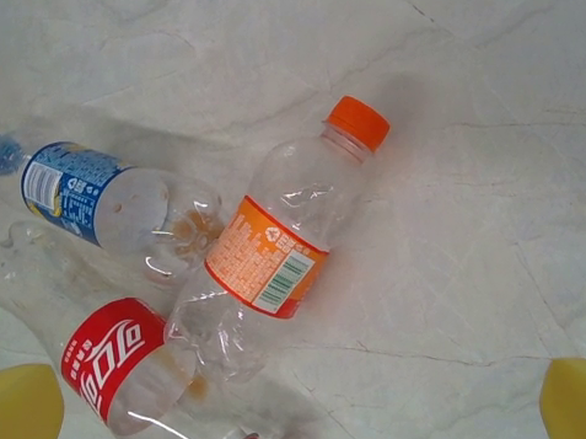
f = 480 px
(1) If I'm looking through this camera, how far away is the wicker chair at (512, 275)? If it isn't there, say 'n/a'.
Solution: n/a
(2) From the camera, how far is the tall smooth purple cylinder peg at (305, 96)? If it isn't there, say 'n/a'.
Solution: n/a
(3) how far apart the point at (435, 279) and the point at (285, 309)
Solution: The actual distance between the point at (435, 279) and the point at (285, 309) is close to 7.7 cm.
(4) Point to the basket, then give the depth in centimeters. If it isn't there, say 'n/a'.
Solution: n/a
